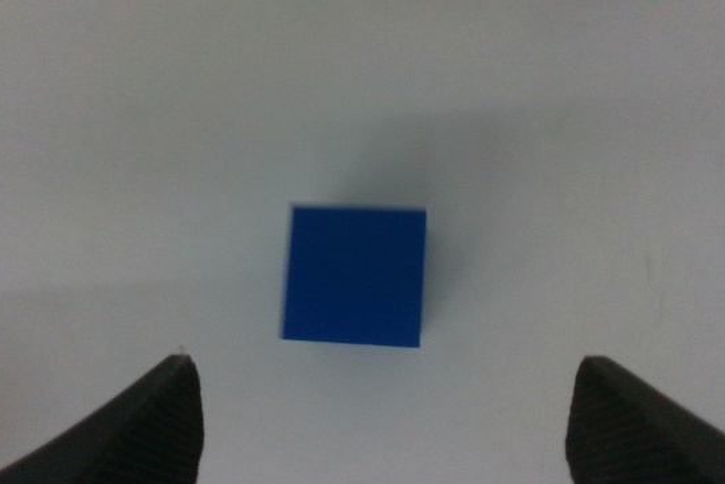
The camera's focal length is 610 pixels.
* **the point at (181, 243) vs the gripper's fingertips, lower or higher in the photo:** higher
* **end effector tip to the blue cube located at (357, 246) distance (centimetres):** 10
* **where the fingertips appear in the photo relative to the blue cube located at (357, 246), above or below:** below
